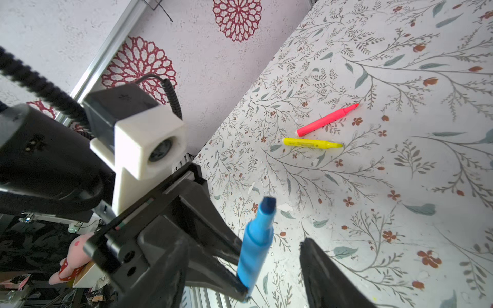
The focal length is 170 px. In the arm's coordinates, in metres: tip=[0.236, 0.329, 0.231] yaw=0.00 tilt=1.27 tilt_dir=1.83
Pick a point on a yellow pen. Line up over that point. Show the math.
Yellow pen: pixel (312, 143)
Spot straight below the gripper: (243, 247)
Error right in the image: about 0.012 m
Error up in the image: about 0.201 m
Image right, in the arm's axes = (cos(yaw), sin(yaw)) = (cos(0.00), sin(0.00)) = (1.000, 0.000)
Image up, in the arm's axes = (-sin(yaw), cos(yaw)) = (0.000, 1.000)
Move = error right * image right + error up * image up = 0.012 * (1.000, 0.000) + 0.201 * (0.000, 1.000) = (0.012, 0.201) m
New position = tip + move = (0.236, 0.329) + (0.012, 0.201) = (0.248, 0.530) m
Distance to move = sqrt(0.012^2 + 0.201^2) = 0.201 m
Already lined up (within 0.02 m)? 0.201 >= 0.02, so no
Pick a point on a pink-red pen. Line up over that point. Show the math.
Pink-red pen: pixel (326, 120)
Spot straight below the gripper: (243, 247)
Error right in the image: about 0.050 m
Error up in the image: about 0.235 m
Image right, in the arm's axes = (cos(yaw), sin(yaw)) = (cos(0.00), sin(0.00)) = (1.000, 0.000)
Image up, in the arm's axes = (-sin(yaw), cos(yaw)) = (0.000, 1.000)
Move = error right * image right + error up * image up = 0.050 * (1.000, 0.000) + 0.235 * (0.000, 1.000) = (0.050, 0.235) m
New position = tip + move = (0.236, 0.329) + (0.050, 0.235) = (0.286, 0.564) m
Distance to move = sqrt(0.050^2 + 0.235^2) = 0.240 m
Already lined up (within 0.02 m)? 0.240 >= 0.02, so no
